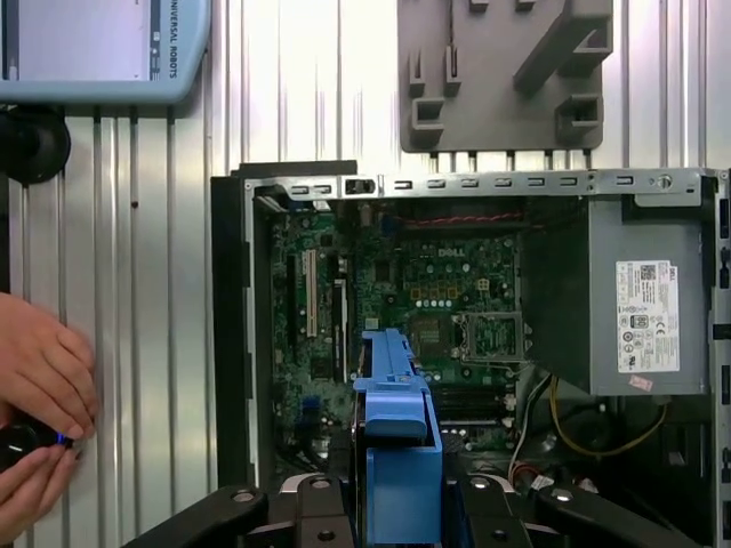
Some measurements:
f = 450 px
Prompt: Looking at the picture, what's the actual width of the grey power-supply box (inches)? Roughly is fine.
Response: Approximately 6 inches.

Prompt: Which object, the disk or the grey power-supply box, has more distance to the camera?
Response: The grey power-supply box.

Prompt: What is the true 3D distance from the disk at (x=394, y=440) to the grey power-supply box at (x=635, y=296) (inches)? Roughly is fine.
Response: Approximately 10 inches.

